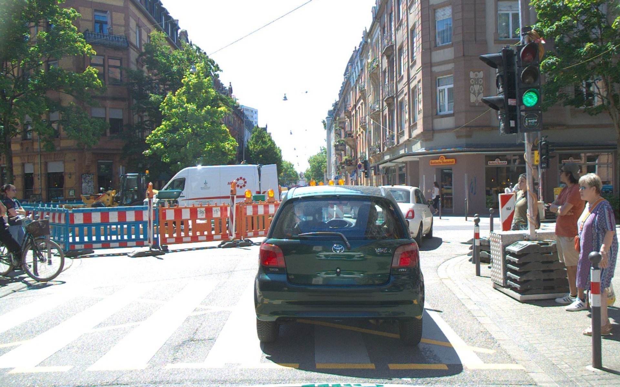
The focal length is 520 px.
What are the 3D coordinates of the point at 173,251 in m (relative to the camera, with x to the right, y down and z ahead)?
(-3.52, 1.45, 13.00)

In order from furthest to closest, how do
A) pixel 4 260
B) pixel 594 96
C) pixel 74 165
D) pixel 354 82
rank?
pixel 354 82 → pixel 74 165 → pixel 594 96 → pixel 4 260

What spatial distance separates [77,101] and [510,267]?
33.9 metres

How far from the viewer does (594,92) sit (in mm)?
27610

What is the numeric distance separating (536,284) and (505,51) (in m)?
3.11

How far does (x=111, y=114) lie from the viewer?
1523 inches

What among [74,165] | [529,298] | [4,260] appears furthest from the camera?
[74,165]

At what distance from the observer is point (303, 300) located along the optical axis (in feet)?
15.1

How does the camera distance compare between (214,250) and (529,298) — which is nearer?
(529,298)

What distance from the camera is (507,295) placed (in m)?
7.18

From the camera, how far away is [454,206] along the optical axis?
2766 cm

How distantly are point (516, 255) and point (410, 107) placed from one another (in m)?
26.5

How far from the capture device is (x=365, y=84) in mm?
54226

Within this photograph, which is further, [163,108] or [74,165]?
[74,165]

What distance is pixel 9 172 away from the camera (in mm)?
34094

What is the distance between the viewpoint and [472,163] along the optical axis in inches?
1072

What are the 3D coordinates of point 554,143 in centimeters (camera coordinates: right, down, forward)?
(1255, -232, 2735)

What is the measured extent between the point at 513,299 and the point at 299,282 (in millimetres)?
3640

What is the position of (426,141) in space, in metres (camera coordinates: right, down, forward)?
(6.18, -2.60, 28.89)

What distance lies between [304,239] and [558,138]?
2632 centimetres

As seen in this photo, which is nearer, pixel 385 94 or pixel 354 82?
pixel 385 94

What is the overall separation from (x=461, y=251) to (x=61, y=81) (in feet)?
98.3

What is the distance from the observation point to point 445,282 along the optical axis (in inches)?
326
